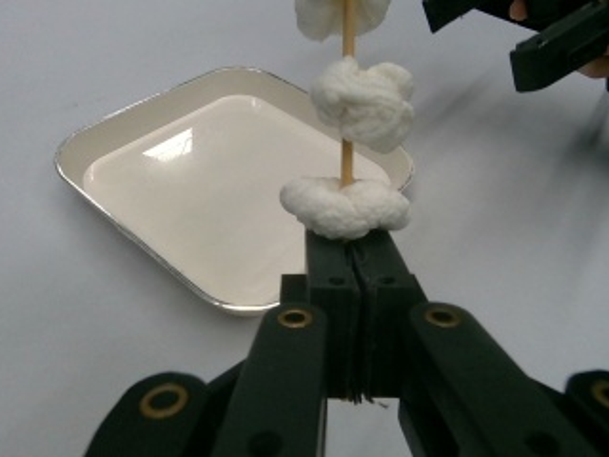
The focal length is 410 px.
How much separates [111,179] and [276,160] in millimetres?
92

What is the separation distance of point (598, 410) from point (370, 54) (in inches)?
14.02

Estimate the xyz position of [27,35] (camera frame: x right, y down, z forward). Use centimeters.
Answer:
(-21.3, -14.8, 31.2)

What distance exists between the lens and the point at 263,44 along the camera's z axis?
350 millimetres

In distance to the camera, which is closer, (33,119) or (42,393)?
(42,393)

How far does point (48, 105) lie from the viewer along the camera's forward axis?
10.13 inches

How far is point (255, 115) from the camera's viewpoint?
0.902 ft

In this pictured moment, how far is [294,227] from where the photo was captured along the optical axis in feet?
0.698

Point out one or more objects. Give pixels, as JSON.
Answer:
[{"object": "thin wooden skewer", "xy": [347, 157]}]

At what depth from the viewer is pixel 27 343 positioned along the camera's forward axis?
0.158 meters

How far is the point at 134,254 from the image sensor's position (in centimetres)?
19.2

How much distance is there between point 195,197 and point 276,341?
165 millimetres

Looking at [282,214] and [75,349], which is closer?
[75,349]

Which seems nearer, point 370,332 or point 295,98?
point 370,332

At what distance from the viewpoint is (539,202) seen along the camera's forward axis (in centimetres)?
25.5

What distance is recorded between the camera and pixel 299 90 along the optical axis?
0.270m

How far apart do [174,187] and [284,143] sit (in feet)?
0.246

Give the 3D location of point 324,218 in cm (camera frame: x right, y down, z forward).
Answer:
(0.5, -0.2, 9.6)
